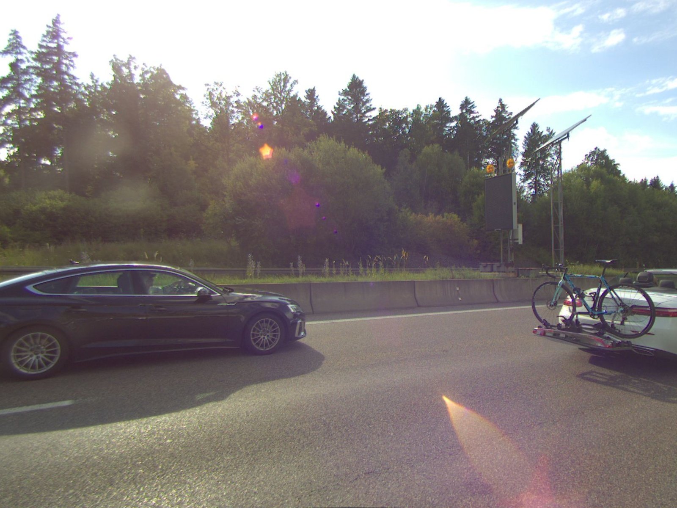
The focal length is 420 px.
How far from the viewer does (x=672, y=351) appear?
5.17m

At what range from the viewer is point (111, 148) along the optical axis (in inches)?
2597

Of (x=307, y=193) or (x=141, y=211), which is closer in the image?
(x=307, y=193)

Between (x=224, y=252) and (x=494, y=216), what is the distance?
2301 cm

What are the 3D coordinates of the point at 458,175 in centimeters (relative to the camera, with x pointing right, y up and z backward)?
(1961, 1235, -6731)

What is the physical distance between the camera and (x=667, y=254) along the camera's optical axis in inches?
2493

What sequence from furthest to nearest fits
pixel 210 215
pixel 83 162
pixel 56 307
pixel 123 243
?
pixel 83 162, pixel 210 215, pixel 123 243, pixel 56 307

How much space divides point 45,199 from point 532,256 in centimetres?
5258

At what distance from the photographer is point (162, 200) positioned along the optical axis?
46.2 meters

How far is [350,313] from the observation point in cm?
1075

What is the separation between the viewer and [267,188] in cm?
3211

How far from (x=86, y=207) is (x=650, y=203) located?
76082 mm

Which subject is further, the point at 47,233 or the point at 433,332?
the point at 47,233

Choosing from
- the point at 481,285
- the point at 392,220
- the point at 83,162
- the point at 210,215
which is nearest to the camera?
the point at 481,285

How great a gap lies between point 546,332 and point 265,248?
2954cm

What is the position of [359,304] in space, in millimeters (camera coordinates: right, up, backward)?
(608, -1361, -11696)

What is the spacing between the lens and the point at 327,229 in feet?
116

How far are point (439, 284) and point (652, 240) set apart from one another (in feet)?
210

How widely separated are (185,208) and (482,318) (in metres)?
37.0

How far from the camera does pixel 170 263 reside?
97.3ft

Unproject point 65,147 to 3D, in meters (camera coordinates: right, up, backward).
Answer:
(-48.20, 18.09, -75.78)

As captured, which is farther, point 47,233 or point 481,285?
point 47,233

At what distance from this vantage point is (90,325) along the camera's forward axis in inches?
208
